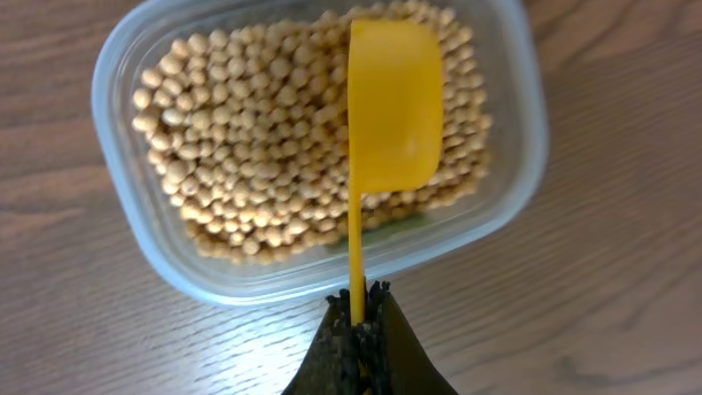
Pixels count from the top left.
### is the camera less than 400 mm away from the surface at (602, 358)
Yep.

### Please compute the straight-line distance between the surface at (149, 362) and the surface at (41, 125). Tell me briefly.
Around 137 mm.

### Report the depth value at the surface at (473, 13). Tell me briefly.
Roughly 151 mm from the viewpoint.

### Next, the distance between the surface at (365, 198) and the yellow scoop at (392, 105). Answer in a sentence.
My estimate is 58 mm.

### Pick the farther one: the surface at (365, 198) or the yellow scoop at (392, 105). Answer in a sentence.
My answer is the surface at (365, 198).

### Is it more than 97 mm from the camera to the surface at (149, 362)?
Yep.

### What is the distance between the camera and the surface at (654, 346)? Tell me briefly.
Estimated at 256 mm.

### Is the surface at (41, 125) nearer to the point the photo was taken from than the surface at (539, 233)?
Yep.

